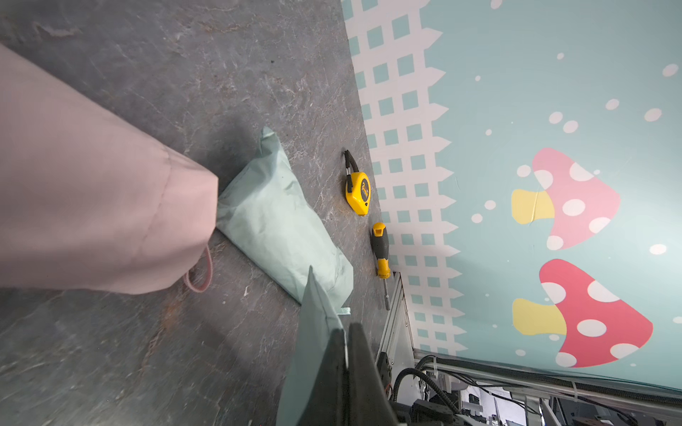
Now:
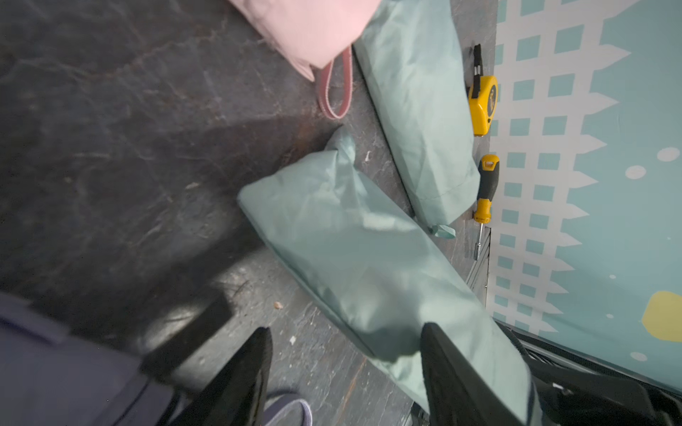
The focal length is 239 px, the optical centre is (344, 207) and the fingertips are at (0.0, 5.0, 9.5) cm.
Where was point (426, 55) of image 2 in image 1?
[272, 223]
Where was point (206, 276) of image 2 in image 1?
out of view
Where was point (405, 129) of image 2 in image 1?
[272, 268]
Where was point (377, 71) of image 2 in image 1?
[235, 240]
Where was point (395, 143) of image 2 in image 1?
[269, 274]
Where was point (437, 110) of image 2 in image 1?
[292, 250]
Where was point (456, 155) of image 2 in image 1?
[322, 268]
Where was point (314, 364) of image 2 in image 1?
out of view
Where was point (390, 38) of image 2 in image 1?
[238, 224]
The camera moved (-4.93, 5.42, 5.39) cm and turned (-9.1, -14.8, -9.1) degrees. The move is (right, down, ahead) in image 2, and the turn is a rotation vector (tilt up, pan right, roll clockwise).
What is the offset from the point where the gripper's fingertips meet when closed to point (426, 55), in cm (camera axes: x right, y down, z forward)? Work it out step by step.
Same point in image 1: (272, 223)
Lens distortion: small, but non-square pixels can throw off triangulation
Estimated depth ≈ 12.8 cm
Right of the camera ≈ 4.4 cm
Down from the camera ≈ -7.6 cm
Offset = (right, down, depth) − fingertips = (4.4, -7.6, 12.8) − (0.0, 5.0, 9.5) = (4.4, -12.6, 3.3) cm
Would closing now pinch that exact spot? no
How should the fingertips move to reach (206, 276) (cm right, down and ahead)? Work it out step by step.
Same point in image 1: out of view, so can't triangulate
Estimated depth ≈ 9.3 cm
Right of the camera ≈ -5.4 cm
Down from the camera ≈ 2.5 cm
Offset = (right, down, depth) − fingertips = (-5.4, 2.5, 9.3) − (0.0, 5.0, 9.5) = (-5.4, -2.5, -0.2) cm
Would closing now pinch that exact spot? no
